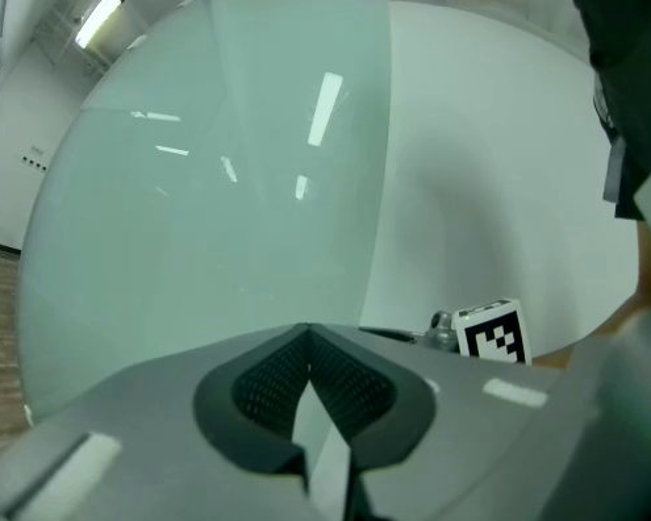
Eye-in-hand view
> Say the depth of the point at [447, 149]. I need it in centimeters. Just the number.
33.5
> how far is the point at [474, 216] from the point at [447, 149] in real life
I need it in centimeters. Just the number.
15.4
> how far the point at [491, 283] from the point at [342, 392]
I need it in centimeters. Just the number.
31.4
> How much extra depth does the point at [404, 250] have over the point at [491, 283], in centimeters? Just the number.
10.4
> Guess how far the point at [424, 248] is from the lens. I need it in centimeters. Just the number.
35.3
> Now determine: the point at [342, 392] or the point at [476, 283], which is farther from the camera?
point at [476, 283]
